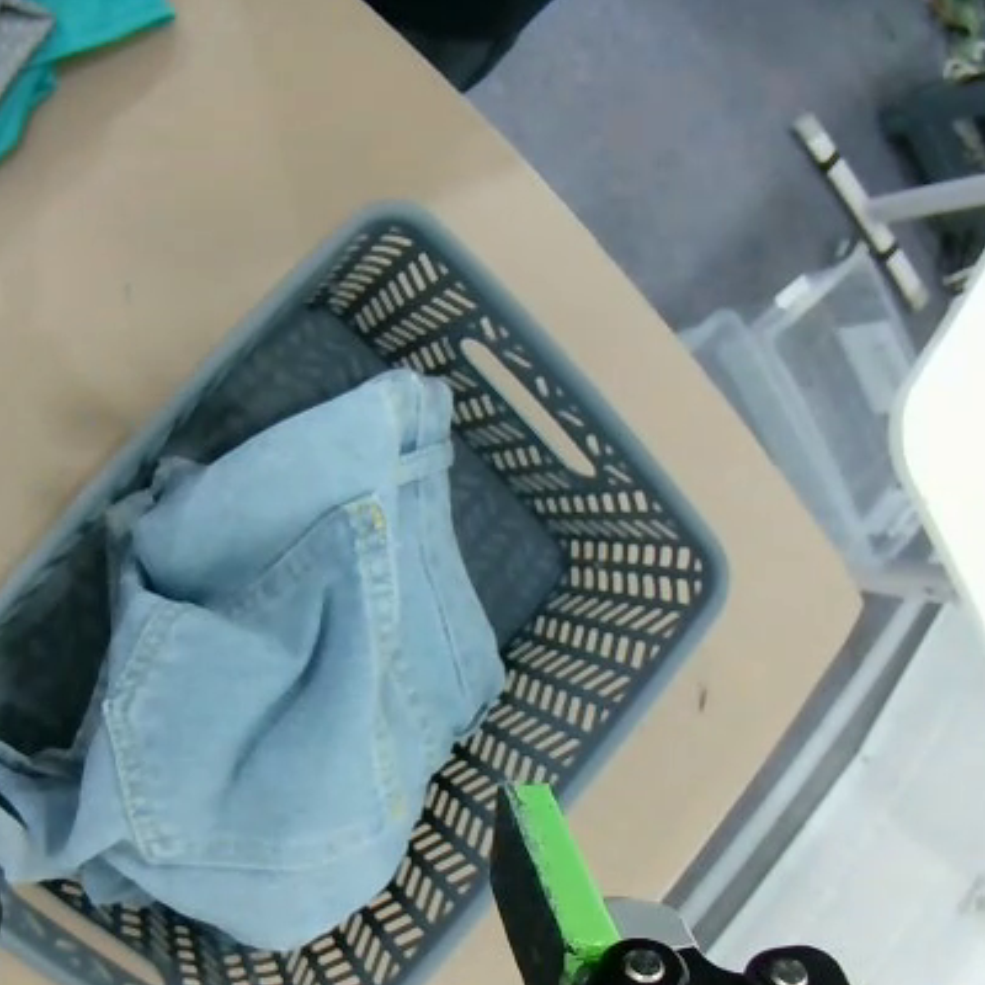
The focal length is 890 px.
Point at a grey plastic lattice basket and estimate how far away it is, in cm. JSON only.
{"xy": [594, 570], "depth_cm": 44.4}
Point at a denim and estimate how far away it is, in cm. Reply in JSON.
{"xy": [304, 656], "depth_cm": 30.8}
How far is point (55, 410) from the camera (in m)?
0.384
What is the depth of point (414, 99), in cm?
42.2
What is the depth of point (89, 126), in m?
0.371
